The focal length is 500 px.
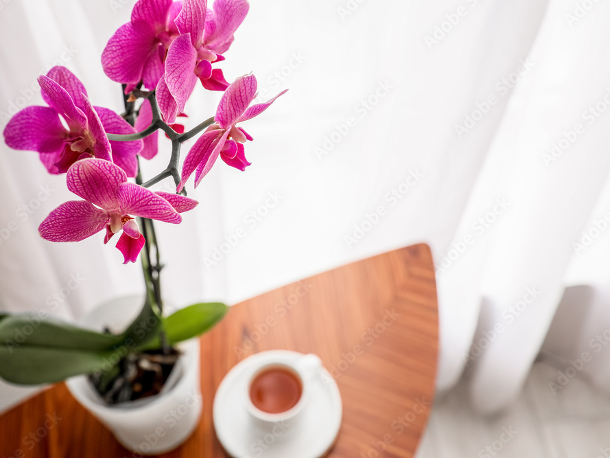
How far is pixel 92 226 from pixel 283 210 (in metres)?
0.62

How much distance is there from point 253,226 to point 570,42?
63cm

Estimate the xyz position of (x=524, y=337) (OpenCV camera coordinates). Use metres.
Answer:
(0.47, 0.23, 1.06)

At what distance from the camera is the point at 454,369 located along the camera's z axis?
3.98ft

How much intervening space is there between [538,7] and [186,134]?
54 centimetres

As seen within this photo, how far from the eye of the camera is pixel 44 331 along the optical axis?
1.62ft

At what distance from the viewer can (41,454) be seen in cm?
68

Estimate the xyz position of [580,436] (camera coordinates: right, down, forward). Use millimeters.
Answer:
(708, 532, 1277)

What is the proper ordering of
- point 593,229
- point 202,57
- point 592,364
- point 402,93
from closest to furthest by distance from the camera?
point 202,57 → point 402,93 → point 593,229 → point 592,364

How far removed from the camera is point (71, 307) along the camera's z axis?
3.04 ft

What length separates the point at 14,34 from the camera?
589 millimetres

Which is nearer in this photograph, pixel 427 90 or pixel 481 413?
pixel 427 90

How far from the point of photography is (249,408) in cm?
62

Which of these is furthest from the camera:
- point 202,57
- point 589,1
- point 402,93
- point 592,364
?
point 592,364

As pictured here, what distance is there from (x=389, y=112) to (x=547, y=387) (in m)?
0.97

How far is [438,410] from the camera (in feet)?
4.38

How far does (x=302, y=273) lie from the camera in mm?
1126

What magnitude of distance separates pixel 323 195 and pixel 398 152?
185mm

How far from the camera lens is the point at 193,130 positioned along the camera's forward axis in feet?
1.27

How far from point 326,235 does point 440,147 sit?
32cm

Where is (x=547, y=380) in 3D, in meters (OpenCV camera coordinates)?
(0.66, 0.41, 1.36)

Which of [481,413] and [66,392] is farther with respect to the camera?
[481,413]

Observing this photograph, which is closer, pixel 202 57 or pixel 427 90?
pixel 202 57
